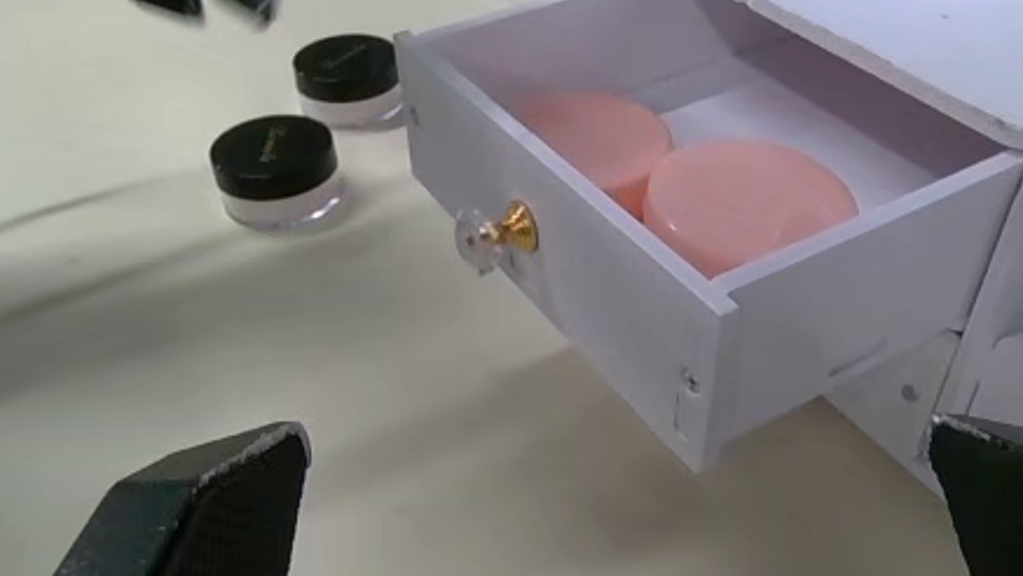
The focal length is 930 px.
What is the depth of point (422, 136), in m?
0.268
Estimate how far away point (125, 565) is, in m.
0.065
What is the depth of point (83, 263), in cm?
37.1
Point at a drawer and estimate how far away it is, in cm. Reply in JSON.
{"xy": [708, 357], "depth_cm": 17.6}
